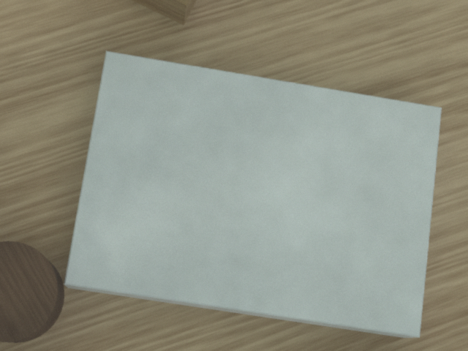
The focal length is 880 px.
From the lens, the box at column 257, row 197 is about 53 centimeters away.
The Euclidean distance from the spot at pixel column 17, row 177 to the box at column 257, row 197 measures 15 centimeters.
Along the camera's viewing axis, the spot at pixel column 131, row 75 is 53 centimeters out.
